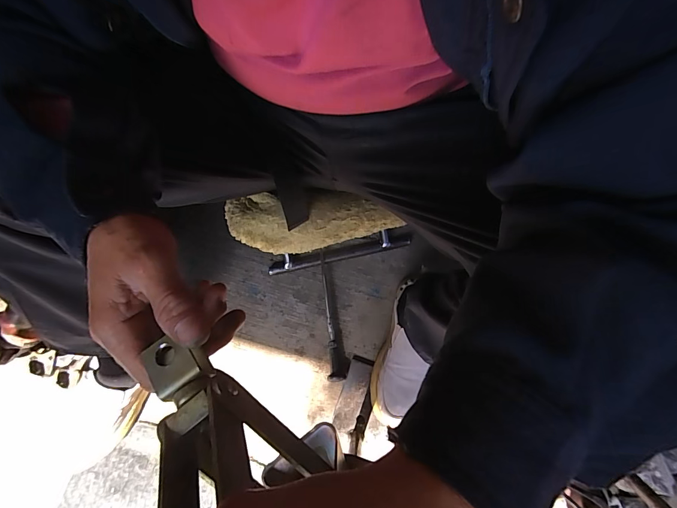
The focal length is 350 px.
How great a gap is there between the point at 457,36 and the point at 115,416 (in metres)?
0.671

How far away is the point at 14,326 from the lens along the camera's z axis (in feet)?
1.914

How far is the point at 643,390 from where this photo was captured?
5.59 inches

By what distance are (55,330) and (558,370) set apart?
1.850 feet

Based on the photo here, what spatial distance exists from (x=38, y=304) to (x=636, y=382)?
55.6 cm

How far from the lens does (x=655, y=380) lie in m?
0.141

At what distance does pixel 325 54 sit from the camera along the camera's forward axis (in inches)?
9.62

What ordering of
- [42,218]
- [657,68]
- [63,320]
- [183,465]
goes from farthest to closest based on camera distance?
[63,320]
[42,218]
[183,465]
[657,68]

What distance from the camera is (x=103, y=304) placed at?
21.8cm

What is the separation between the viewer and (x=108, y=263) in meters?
0.220

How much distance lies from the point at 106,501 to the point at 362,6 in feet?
2.425

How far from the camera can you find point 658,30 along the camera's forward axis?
0.441 ft

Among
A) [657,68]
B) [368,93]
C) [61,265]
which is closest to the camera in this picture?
[657,68]

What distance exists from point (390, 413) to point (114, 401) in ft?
1.454

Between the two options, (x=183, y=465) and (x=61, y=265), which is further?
(x=61, y=265)

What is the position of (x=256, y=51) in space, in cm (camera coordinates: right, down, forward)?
(-6.3, -15.6, 27.3)

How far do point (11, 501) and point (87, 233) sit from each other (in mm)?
619

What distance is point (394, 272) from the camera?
0.699 m

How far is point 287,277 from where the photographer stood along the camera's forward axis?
2.275 ft

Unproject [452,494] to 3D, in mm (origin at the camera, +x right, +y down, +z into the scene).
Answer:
(39, 83, 122)

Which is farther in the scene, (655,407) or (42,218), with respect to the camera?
(42,218)

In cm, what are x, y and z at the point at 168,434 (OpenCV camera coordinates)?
(-9.6, 10.2, 20.0)

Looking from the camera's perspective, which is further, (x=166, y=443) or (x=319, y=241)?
(x=319, y=241)
